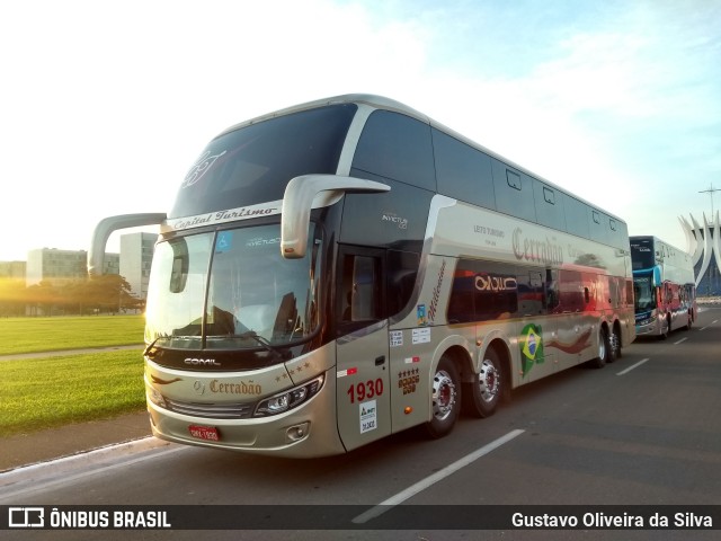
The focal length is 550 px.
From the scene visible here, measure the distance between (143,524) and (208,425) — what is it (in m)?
1.01

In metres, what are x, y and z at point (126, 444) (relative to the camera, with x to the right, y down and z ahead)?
(-2.91, 2.17, 6.88)

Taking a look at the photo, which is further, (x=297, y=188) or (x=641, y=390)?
(x=641, y=390)

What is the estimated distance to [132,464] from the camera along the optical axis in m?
6.26

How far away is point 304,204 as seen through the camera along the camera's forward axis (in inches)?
173

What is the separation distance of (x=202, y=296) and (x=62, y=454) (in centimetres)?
289

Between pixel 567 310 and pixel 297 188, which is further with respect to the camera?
pixel 567 310

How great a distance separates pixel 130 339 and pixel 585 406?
23.3 m

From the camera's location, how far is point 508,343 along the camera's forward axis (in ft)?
28.2

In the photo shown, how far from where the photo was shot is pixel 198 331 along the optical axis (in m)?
5.47

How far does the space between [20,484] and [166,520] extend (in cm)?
212

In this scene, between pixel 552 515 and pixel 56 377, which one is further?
pixel 56 377

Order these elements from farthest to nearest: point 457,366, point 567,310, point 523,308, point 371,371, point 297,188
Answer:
point 567,310 > point 523,308 > point 457,366 > point 371,371 > point 297,188

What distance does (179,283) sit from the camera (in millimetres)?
5797

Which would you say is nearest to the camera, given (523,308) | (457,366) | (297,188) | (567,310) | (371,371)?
(297,188)

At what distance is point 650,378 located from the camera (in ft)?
38.3

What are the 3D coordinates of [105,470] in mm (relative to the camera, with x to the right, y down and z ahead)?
(-2798, 2193, 6066)

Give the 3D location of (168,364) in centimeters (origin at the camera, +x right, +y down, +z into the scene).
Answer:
(-196, 96, 564)

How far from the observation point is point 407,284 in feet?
20.7

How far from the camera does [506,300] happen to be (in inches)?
343

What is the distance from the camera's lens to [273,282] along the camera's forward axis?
5.23 metres

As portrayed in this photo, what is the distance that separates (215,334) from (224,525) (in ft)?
5.67

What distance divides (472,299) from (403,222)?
6.33 feet
